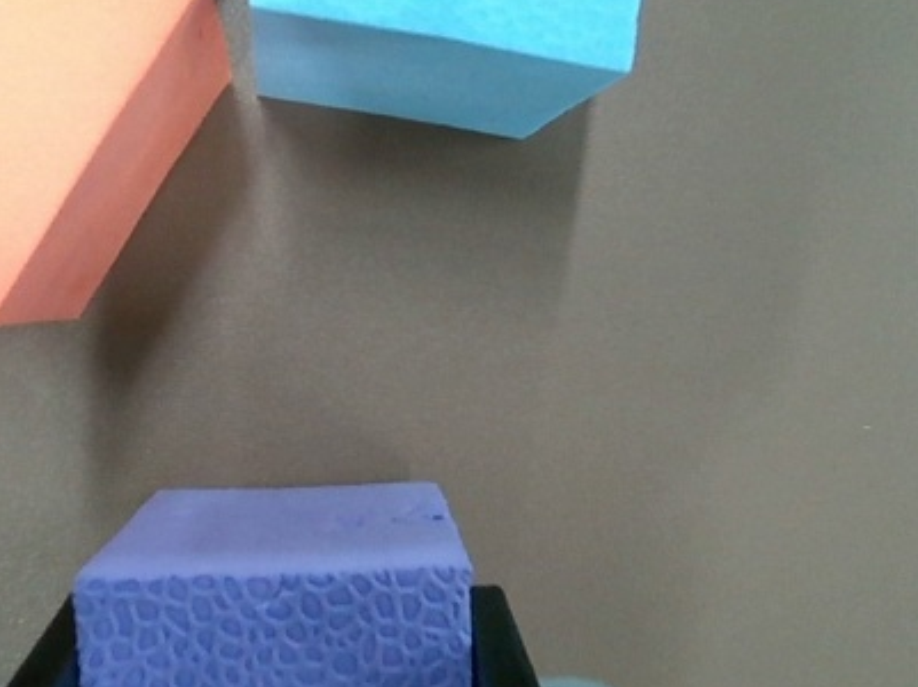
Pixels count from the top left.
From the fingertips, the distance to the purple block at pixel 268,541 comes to 0.03 meters.
